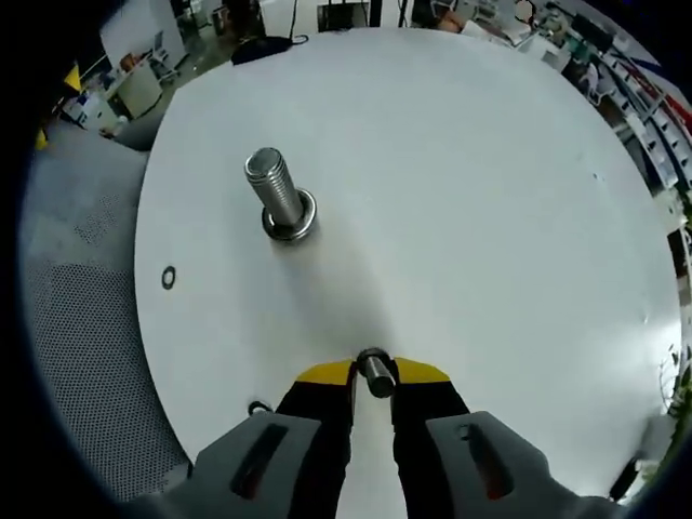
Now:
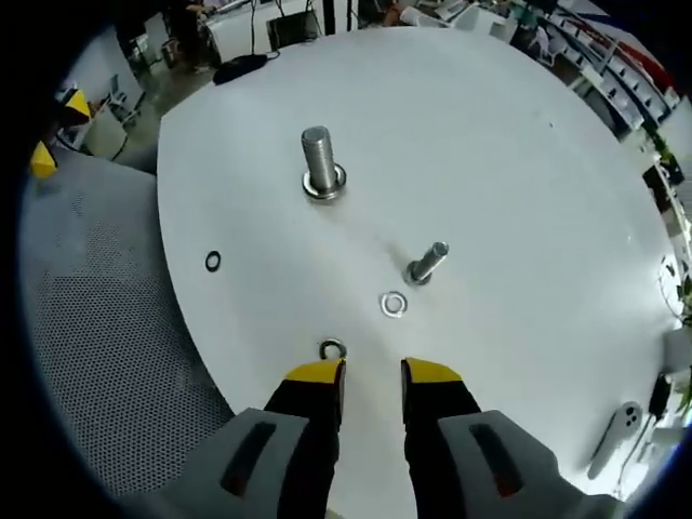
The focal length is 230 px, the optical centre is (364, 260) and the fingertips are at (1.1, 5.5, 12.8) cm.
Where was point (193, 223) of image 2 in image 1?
[162, 227]
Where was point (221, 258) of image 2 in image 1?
[175, 277]
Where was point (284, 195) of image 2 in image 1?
[250, 220]
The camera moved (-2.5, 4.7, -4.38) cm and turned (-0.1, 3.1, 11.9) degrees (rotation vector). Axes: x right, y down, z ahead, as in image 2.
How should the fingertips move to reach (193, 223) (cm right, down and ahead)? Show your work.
Match in image 1: (162, 227)
Lens distortion: too large to triangulate
Estimated depth ≈ 18.4 cm
Right of the camera ≈ -17.5 cm
Down from the camera ≈ -3.8 cm
Offset = (right, down, depth) - fingertips = (-17.5, -3.8, 18.4) - (1.1, 5.5, 12.8) = (-18.6, -9.3, 5.6) cm
Between the fingers? no
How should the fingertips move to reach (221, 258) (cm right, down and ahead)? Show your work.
Match in image 1: (175, 277)
Lens distortion: too large to triangulate
Estimated depth ≈ 17.3 cm
Right of the camera ≈ -12.5 cm
Down from the camera ≈ -0.2 cm
Offset = (right, down, depth) - fingertips = (-12.5, -0.2, 17.3) - (1.1, 5.5, 12.8) = (-13.6, -5.7, 4.5) cm
Between the fingers? no
